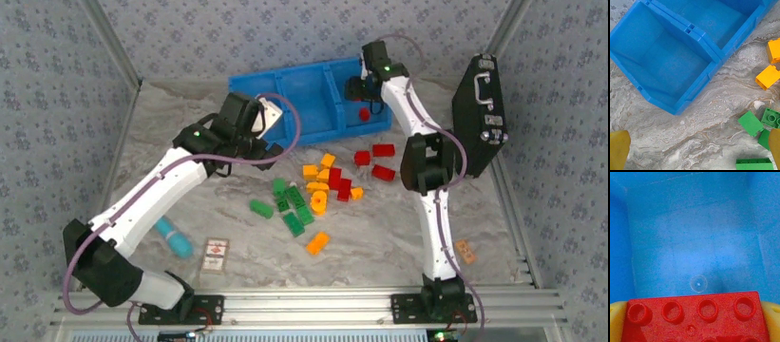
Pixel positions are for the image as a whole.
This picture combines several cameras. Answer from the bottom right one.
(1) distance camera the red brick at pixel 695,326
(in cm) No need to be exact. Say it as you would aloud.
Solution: eight centimetres
